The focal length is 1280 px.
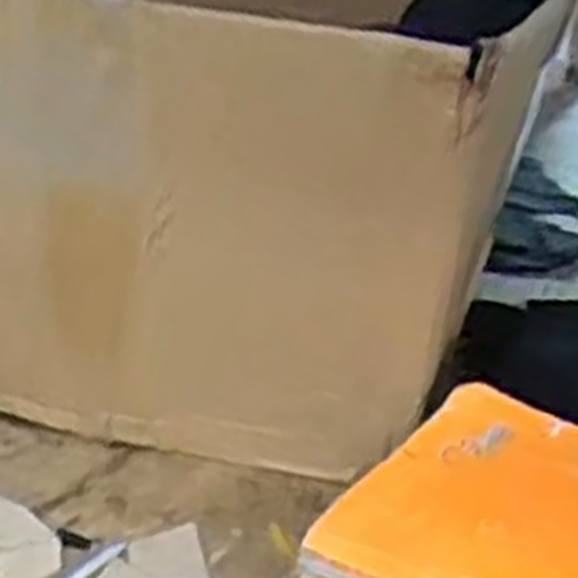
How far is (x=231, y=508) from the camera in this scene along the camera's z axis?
0.643 metres

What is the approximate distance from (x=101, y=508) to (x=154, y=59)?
0.716 ft

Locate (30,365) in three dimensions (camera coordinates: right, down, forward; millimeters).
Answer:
(-137, 40, 676)

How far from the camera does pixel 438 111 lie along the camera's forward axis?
22.57 inches

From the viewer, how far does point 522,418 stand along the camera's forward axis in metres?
0.615

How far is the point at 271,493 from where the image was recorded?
25.79 inches

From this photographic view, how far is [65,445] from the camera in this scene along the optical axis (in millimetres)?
687

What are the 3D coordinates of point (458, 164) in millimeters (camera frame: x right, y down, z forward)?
(74, -54, 585)

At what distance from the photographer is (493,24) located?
0.892 metres

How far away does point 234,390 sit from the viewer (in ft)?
2.143

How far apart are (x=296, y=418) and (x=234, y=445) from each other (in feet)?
0.128

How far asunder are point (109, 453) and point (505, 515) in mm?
228

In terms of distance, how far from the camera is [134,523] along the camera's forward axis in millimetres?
619

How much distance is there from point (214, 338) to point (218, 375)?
23mm

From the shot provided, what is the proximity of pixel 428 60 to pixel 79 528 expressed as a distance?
0.892ft

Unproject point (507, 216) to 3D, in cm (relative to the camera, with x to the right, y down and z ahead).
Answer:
(16.6, -5.4, 101.0)

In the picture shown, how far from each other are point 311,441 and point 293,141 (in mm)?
165

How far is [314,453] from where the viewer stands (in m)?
0.664
